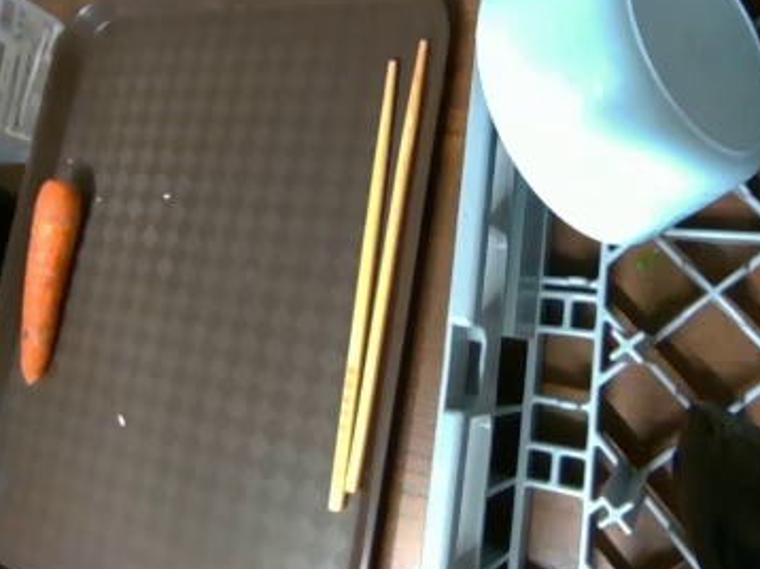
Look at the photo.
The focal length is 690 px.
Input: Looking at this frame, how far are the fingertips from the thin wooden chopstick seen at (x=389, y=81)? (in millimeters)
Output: I estimate 309 millimeters.
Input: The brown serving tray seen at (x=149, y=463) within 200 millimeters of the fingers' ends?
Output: No
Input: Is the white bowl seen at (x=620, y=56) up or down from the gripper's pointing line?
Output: The gripper should go up.
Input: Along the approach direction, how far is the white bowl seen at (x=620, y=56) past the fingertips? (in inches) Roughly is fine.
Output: Estimated 5 inches.
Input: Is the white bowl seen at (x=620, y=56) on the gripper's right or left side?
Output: right
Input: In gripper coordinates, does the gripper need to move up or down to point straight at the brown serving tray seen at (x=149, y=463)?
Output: It's down in the gripper's frame.
